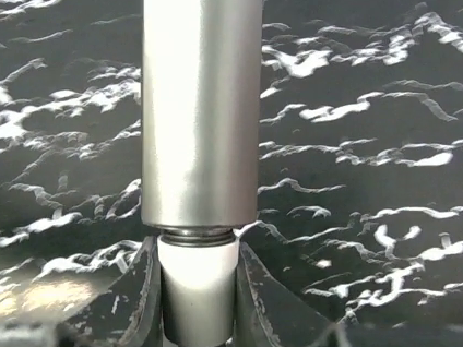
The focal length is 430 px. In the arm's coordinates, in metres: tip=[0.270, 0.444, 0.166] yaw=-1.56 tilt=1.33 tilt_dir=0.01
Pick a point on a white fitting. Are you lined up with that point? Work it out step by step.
White fitting: at (198, 273)
Going straight down, the gripper lands at: (203, 249)
Error right in the image ≈ 0.000 m
Error up in the image ≈ -0.018 m
Image right, in the arm's axes = (cos(yaw), sin(yaw)) = (cos(-1.56), sin(-1.56)) = (0.011, -1.000)
Image up, in the arm's axes = (-sin(yaw), cos(yaw)) = (1.000, 0.011)
Move = error right × image right + error up × image up = 0.000 × (0.011, -1.000) + (-0.018) × (1.000, 0.011) = (-0.018, 0.000) m
New position = tip + move = (0.270, 0.444) + (-0.018, 0.000) = (0.252, 0.444) m
Length of the move = √((-0.018)² + 0.000²) = 0.018 m
Lined up (within 0.02 m)? 0.018 < 0.02, so yes
